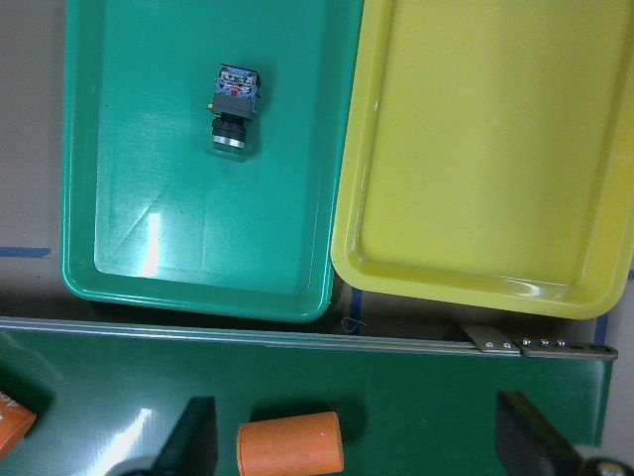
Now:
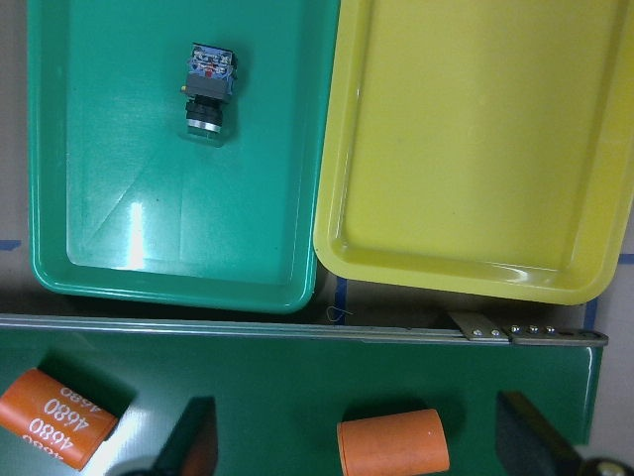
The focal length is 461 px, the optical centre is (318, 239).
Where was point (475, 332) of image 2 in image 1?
[487, 344]
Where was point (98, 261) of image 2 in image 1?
[124, 269]
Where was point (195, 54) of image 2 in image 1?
[222, 74]
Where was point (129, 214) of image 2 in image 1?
[154, 225]
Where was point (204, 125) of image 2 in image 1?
[229, 141]
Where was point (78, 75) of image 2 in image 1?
[110, 93]
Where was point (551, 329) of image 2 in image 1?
[561, 343]
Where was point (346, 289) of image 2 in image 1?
[361, 300]
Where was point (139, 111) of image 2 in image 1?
[166, 127]
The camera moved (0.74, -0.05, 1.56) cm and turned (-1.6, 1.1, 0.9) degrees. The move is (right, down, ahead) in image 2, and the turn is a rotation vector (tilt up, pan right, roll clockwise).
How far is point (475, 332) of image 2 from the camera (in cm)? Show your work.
In image 1: (487, 344)
Lens distortion: small
With the camera's turn undone = (487, 344) rotated by (1.6, -1.1, -0.9) degrees = (478, 327)
Parallax in y = 327 − 332 = -5 px, too small to triangulate
Depth ≈ 37.9 cm
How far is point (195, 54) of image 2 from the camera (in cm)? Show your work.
In image 1: (222, 74)
Lens distortion: small
With the camera's turn undone = (222, 74) rotated by (1.6, -1.1, -0.9) degrees = (209, 60)
Parallax in x = 209 − 195 = 14 px
Pixels from centre = 209 − 318 = -109 px
Depth = (focal length × move right − pixels from centre × move ahead) / parallax = (461 × 0.74 − (-109) × 1.56) / 14 = (341.14 − (-170.04)) / 14 = 511.18 / 14 = 36.5 cm
